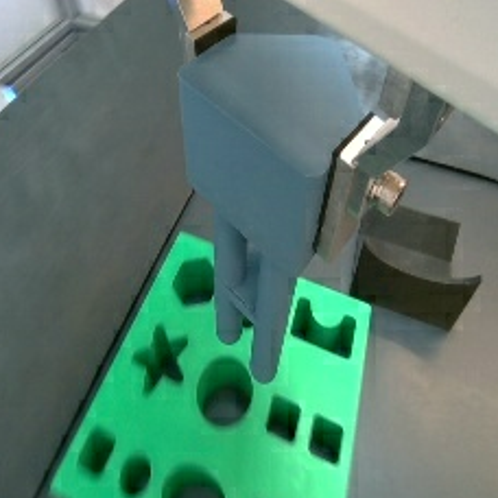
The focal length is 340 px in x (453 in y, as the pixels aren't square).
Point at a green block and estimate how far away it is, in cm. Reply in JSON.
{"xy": [123, 409], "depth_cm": 31.3}
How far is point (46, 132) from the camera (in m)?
0.37
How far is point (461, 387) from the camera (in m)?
0.37
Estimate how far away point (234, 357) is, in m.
0.34
